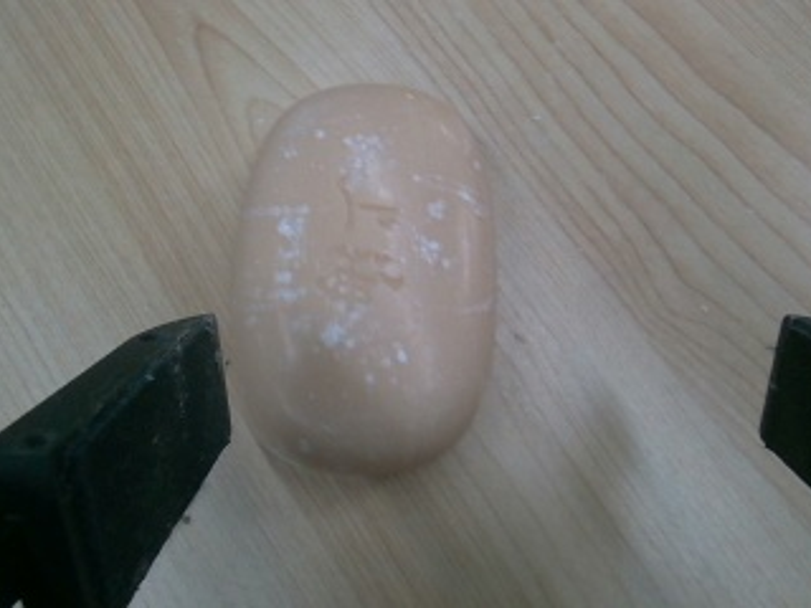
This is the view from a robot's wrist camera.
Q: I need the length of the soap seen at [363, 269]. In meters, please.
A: 0.087 meters
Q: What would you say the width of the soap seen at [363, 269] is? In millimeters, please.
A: 54 millimeters
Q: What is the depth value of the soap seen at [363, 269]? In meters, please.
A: 0.111 meters
